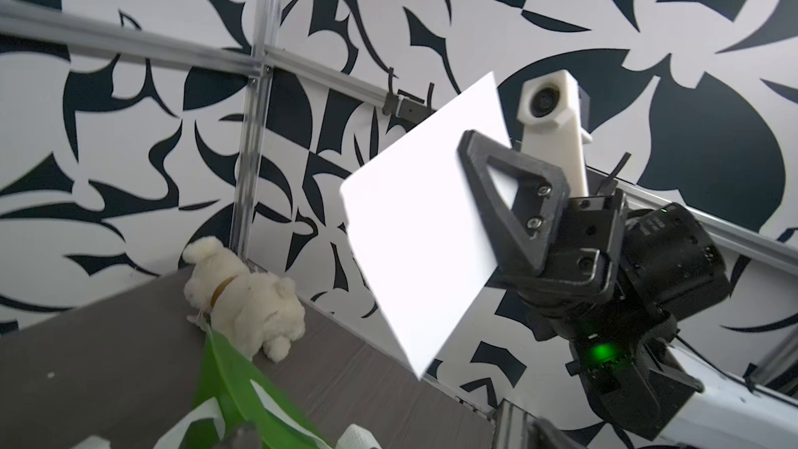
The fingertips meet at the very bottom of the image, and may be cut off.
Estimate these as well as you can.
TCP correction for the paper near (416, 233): Right: 14 millimetres, then up: 21 millimetres
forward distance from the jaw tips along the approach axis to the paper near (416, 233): 86 millimetres
